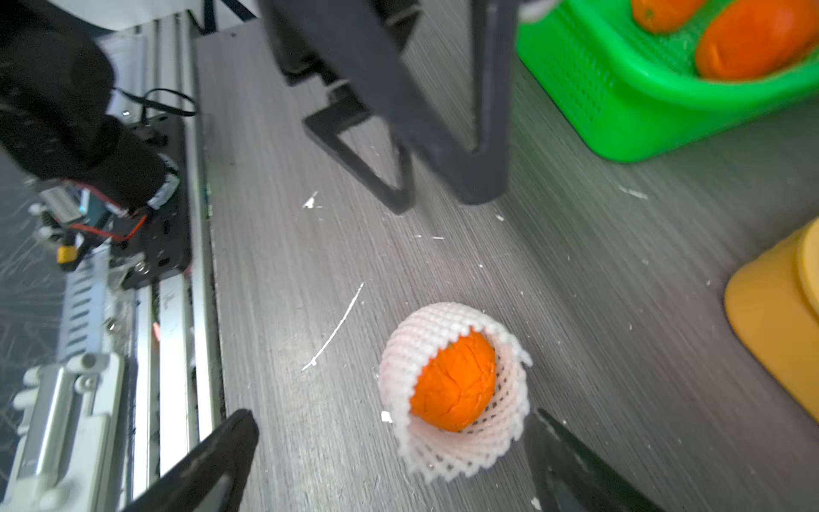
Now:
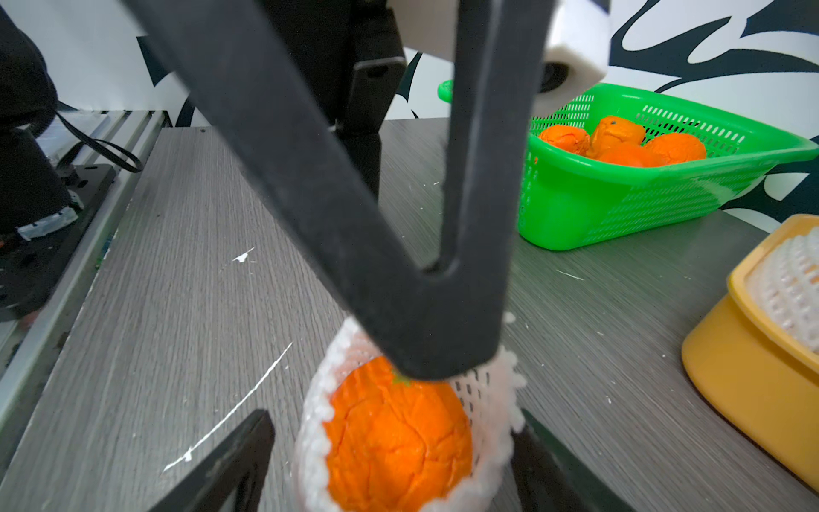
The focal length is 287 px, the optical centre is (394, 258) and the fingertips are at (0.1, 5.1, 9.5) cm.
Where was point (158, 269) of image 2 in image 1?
[251, 221]
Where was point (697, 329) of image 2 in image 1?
[753, 264]
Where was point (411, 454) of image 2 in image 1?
[451, 394]
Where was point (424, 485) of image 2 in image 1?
[459, 409]
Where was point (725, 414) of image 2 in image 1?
[745, 344]
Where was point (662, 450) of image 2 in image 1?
[665, 368]
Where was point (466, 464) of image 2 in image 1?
[488, 397]
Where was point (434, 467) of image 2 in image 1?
[466, 400]
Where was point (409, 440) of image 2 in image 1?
[449, 386]
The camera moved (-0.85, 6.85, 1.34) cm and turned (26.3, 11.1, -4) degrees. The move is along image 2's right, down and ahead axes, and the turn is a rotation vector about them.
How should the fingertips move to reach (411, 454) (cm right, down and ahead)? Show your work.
Match in image 1: (451, 394)
Lens distortion: small
With the camera's turn undone = (451, 394) rotated by (-26.3, -11.1, 4) degrees = (387, 618)
Disparity in y = 618 - 454 = 164 px
Pixels from centre = 618 - 258 = 360 px
Depth = (focal length * move down - pixels from centre * move ahead) / disparity = (287 * 6.85 - 360 * 1.34) / 164 = (1965.95 - 482.4) / 164 = 1483.55 / 164 = 9.0 cm
Right of the camera ~ 0.6 cm
Down from the camera ~ 5.7 cm
Offset = (right, down, depth) - fingertips = (0.6, 5.7, 9.0) - (0.1, 5.1, 9.5) = (0.5, 0.6, -0.5) cm
Is that point where the fingertips would close? yes
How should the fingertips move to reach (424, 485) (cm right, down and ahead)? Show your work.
Match in image 1: (459, 409)
Lens distortion: small
With the camera's turn undone = (459, 409) rotated by (-26.3, -11.1, 4) degrees = (397, 649)
Disparity in y = 649 - 485 = 164 px
Pixels from centre = 649 - 258 = 391 px
Depth = (focal length * move down - pixels from centre * move ahead) / disparity = (287 * 6.85 - 391 * 1.34) / 164 = (1965.95 - 523.94) / 164 = 1442.01 / 164 = 8.8 cm
Right of the camera ~ 0.9 cm
Down from the camera ~ 6.5 cm
Offset = (right, down, depth) - fingertips = (0.9, 6.5, 8.8) - (0.1, 5.1, 9.5) = (0.8, 1.4, -0.7) cm
Is that point where the fingertips would close? maybe
